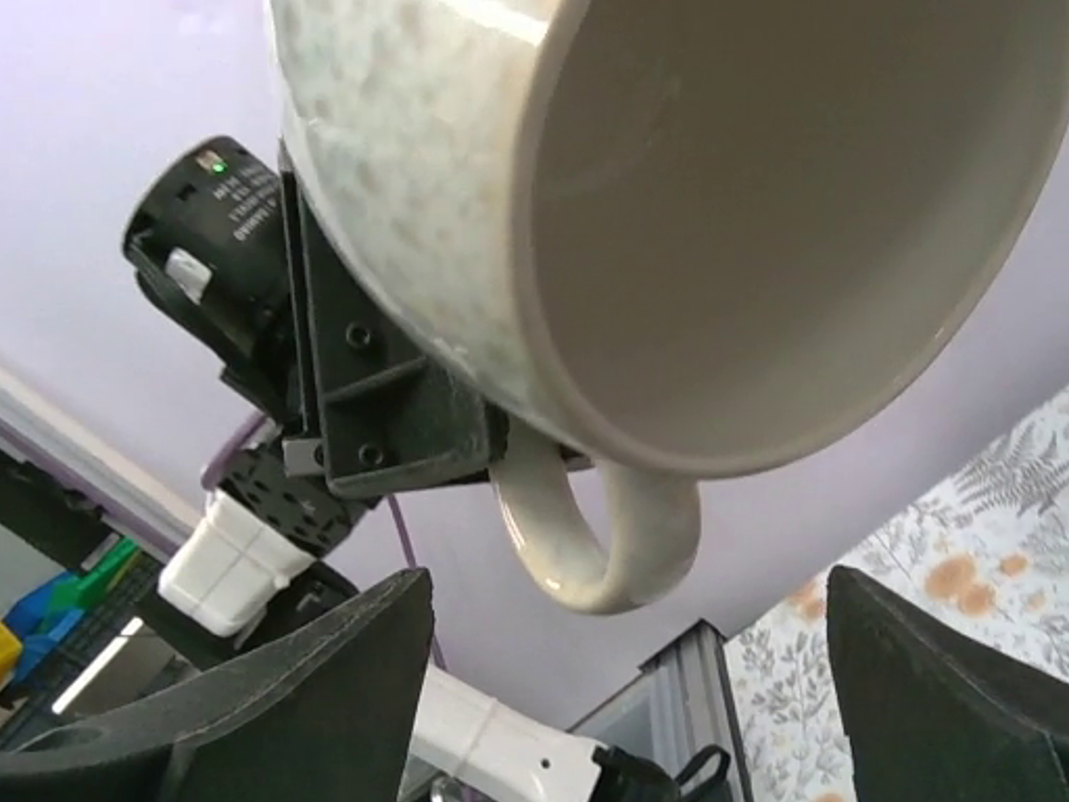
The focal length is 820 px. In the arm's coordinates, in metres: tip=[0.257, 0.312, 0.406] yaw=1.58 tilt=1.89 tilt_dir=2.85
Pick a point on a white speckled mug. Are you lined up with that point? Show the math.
White speckled mug: at (692, 207)
Spot straight below the gripper: (627, 582)
Error right in the image: about 0.050 m
Error up in the image: about 0.014 m
Image right, in the arm's axes = (cos(yaw), sin(yaw)) = (cos(1.58), sin(1.58)) = (-0.009, 1.000)
Image up, in the arm's axes = (-sin(yaw), cos(yaw)) = (-1.000, -0.009)
Move = error right * image right + error up * image up = 0.050 * (-0.009, 1.000) + 0.014 * (-1.000, -0.009) = (-0.014, 0.050) m
New position = tip + move = (0.257, 0.312) + (-0.014, 0.050) = (0.243, 0.362) m
Distance to move = sqrt((-0.014)^2 + 0.050^2) = 0.052 m
Lined up (within 0.02 m)? 0.052 >= 0.02, so no
